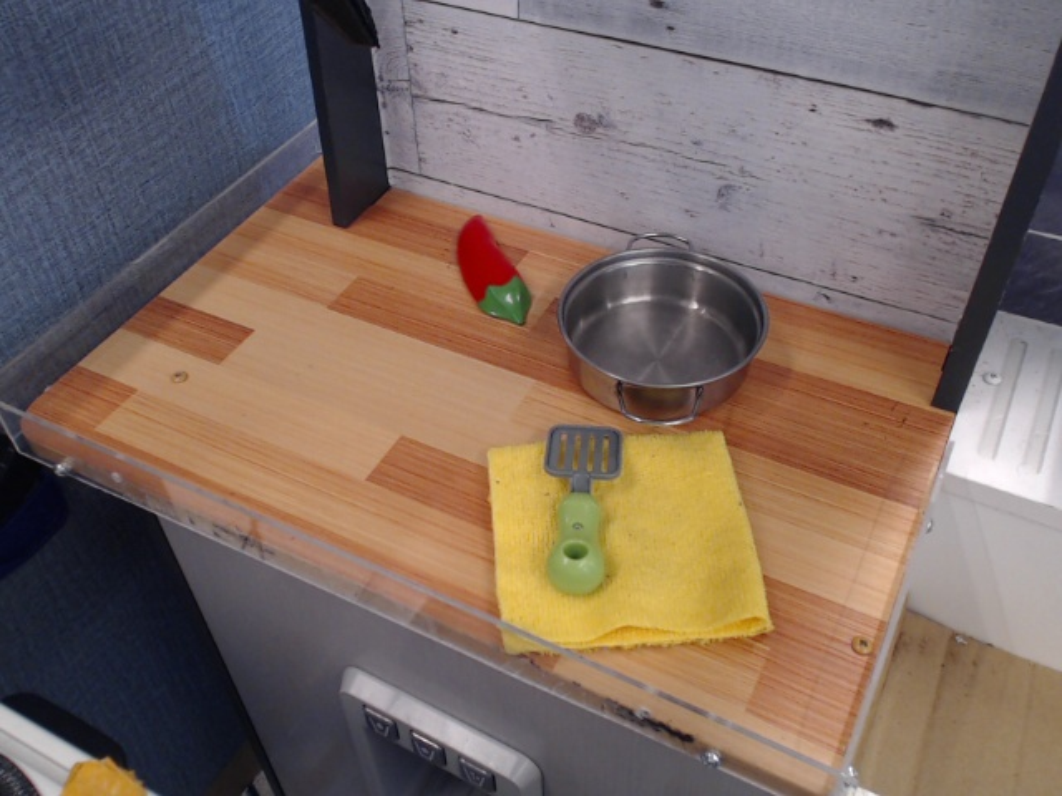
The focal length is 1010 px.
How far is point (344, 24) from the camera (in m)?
0.395
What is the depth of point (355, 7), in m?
0.390
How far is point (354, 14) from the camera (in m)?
0.393
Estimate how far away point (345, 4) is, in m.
0.387
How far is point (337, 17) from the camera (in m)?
0.391
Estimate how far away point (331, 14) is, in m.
0.389
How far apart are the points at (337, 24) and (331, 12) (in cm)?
0.7
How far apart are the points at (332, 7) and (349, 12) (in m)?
0.007
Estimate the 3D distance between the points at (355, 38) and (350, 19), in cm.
1.1
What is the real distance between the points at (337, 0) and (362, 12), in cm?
2.0
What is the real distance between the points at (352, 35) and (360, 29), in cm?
0.4
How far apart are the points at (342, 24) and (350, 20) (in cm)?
0.3
